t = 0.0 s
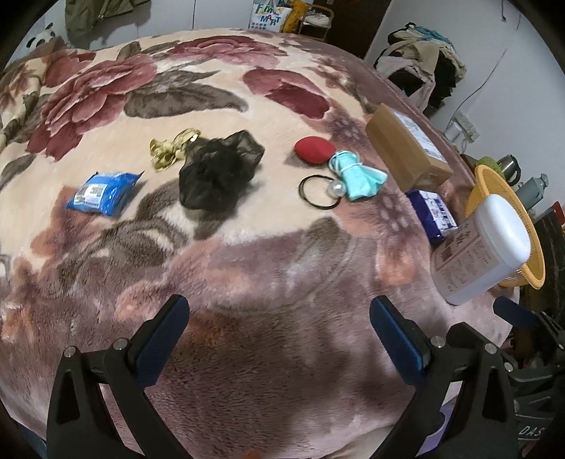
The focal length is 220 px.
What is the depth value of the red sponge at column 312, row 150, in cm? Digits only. 27.4
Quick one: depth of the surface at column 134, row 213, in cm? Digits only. 20.3
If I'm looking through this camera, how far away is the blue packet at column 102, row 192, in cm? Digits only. 17.9
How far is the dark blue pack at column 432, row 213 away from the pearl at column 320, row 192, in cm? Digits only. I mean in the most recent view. 19.1
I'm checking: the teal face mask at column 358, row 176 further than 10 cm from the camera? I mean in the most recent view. Yep
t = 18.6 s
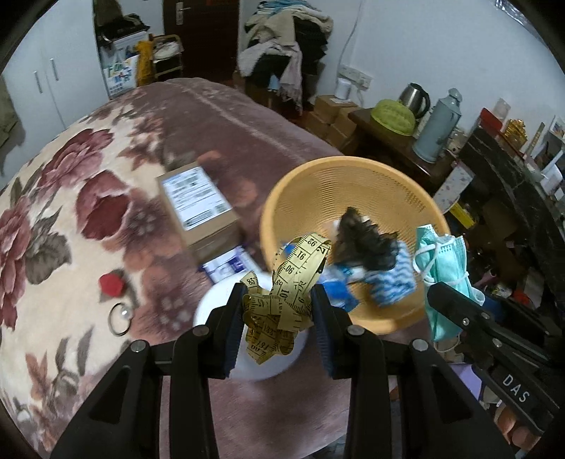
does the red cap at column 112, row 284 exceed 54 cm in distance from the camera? Nope
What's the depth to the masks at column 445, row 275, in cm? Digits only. 11.3
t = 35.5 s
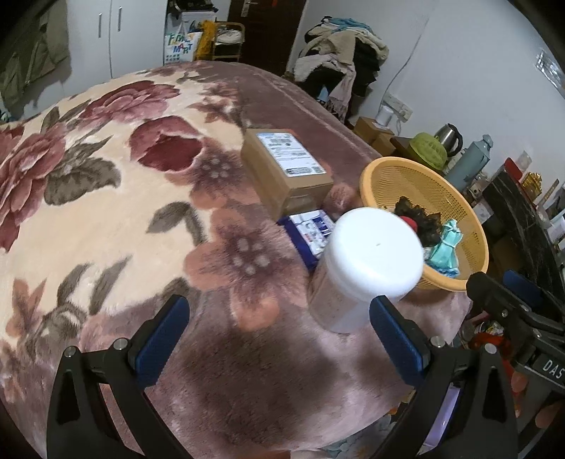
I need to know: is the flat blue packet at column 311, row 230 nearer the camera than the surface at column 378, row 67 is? Yep
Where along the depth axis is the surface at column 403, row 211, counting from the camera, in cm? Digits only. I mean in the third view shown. 32.7
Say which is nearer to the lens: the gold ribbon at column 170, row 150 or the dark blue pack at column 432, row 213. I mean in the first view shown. gold ribbon
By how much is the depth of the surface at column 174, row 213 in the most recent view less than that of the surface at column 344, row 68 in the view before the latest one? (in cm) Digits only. 85.6
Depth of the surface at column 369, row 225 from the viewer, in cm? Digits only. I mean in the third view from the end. 25.7
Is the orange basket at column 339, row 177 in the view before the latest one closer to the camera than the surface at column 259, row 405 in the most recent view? Nope
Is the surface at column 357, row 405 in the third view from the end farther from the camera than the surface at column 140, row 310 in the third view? Nope
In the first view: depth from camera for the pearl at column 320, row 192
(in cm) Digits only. 27.1
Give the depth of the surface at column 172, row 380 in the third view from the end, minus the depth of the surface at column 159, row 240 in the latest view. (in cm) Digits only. -13.9
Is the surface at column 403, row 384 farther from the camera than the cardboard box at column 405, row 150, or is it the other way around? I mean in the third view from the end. cardboard box at column 405, row 150
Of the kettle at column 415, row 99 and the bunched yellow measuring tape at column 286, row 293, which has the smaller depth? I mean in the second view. bunched yellow measuring tape
